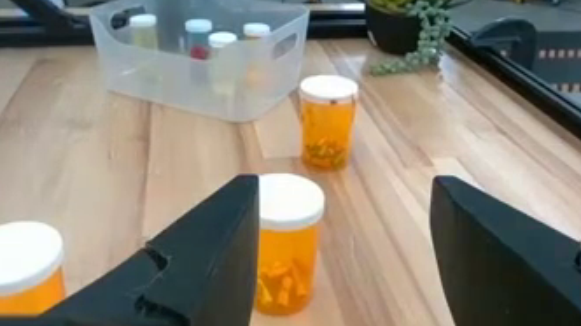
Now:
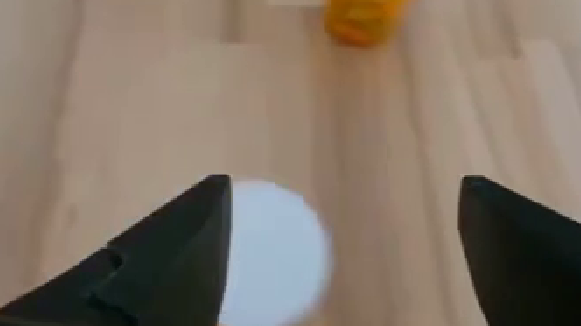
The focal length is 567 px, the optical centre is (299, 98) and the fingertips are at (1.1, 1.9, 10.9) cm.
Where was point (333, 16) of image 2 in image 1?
[307, 156]
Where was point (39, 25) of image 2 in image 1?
[119, 181]
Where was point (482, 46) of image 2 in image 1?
[406, 163]
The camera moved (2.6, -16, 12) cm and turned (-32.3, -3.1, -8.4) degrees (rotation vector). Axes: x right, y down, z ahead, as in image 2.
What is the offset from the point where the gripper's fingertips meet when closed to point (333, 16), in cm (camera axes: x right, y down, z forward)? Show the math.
In image 1: (307, 156)
Lens distortion: small
Corrected for the turn = (307, 156) rotated by (32.3, 3.1, 8.4) degrees = (357, -180)
Parallax in y = -180 - 16 = -196 px
Pixels from centre = -180 - 98 = -278 px
Depth = (focal length * move down - pixels from centre * move ahead) / parallax = (567 * (-16) - (-278) * 12) / (-196) = (-9072 - (-3336)) / (-196) = -5736 / (-196) = 29.3 cm
Right of the camera = (x - centre x) * depth / focal length = (333 - 299) * 29.3 / 567 = 1.8 cm
Down from the camera = (y - centre y) * depth / focal length = (16 - 98) * 29.3 / 567 = -4.2 cm
Offset = (right, down, depth) - fingertips = (1.8, -4.2, 29.3) - (1.1, 1.9, 10.9) = (0.7, -6.1, 18.4) cm
If I closed now, would that point be between the fingertips? no
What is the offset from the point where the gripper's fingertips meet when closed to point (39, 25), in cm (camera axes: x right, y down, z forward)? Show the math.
In image 1: (119, 181)
Lens distortion: small
Corrected for the turn = (119, 181) rotated by (32.3, 3.1, 8.4) degrees = (152, -180)
Parallax in y = -180 - 25 = -205 px
Pixels from centre = -180 - 98 = -278 px
Depth = (focal length * move down - pixels from centre * move ahead) / parallax = (567 * (-16) - (-278) * 12) / (-205) = (-9072 - (-3336)) / (-205) = -5736 / (-205) = 28.0 cm
Right of the camera = (x - centre x) * depth / focal length = (39 - 299) * 28.0 / 567 = -12.8 cm
Down from the camera = (y - centre y) * depth / focal length = (25 - 98) * 28.0 / 567 = -3.6 cm
Offset = (right, down, depth) - fingertips = (-12.8, -3.6, 28.0) - (1.1, 1.9, 10.9) = (-13.9, -5.5, 17.1) cm
If I closed now, would that point be between the fingertips? no
